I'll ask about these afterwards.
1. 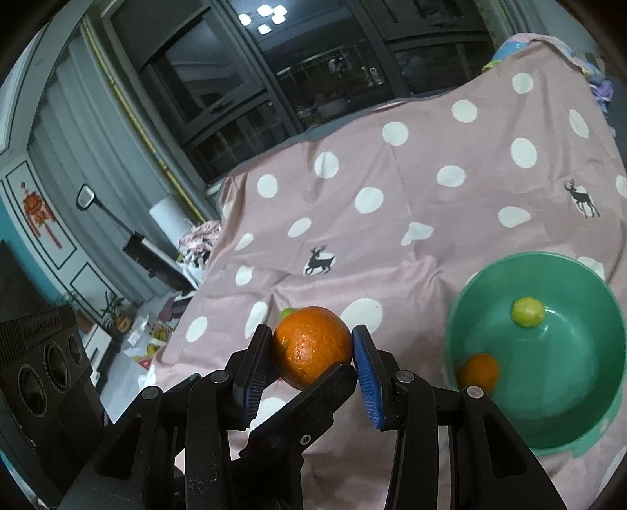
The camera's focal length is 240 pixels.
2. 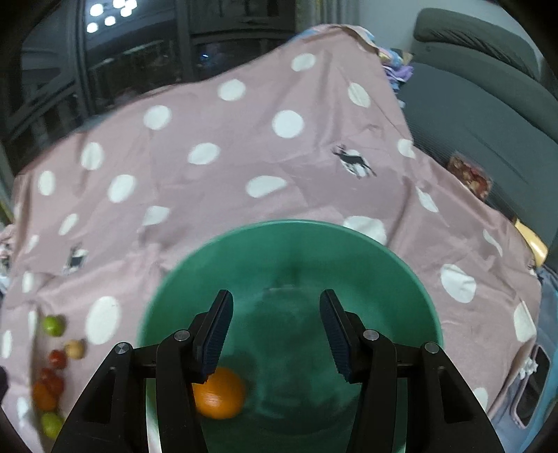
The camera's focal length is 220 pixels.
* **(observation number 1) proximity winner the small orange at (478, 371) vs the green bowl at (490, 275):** the small orange
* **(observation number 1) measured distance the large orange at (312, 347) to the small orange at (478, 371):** 7.0 in
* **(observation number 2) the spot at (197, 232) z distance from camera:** 11.1 in
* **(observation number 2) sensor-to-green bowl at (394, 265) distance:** 5.9 in
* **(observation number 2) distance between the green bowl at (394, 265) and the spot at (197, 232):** 9.6 in
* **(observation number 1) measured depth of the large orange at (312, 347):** 4.0 in
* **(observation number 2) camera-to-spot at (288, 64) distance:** 16.6 in
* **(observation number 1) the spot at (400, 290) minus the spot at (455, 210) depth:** -2.2 in
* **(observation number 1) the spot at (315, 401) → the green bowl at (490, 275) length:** 9.1 in
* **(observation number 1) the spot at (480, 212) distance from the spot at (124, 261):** 93.5 in
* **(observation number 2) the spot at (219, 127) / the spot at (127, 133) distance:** 9.5 in
